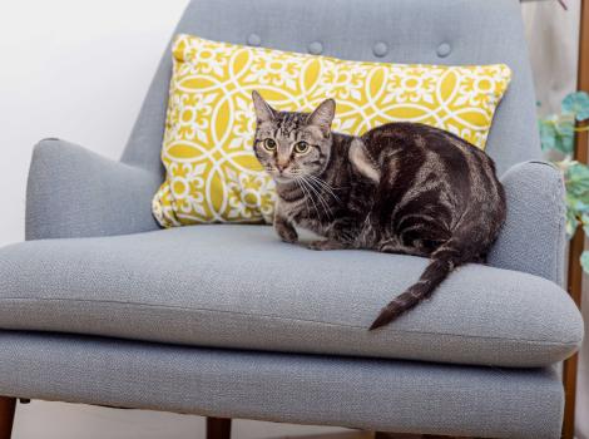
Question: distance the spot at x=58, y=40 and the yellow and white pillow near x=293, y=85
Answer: Around 1.4 ft.

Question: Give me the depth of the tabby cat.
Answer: Around 3.9 ft.

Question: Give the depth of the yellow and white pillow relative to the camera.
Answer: Around 4.6 ft.

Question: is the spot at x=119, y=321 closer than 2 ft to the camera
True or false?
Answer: False.

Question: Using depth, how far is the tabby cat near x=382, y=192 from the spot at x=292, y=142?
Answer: Around 0.4 ft.

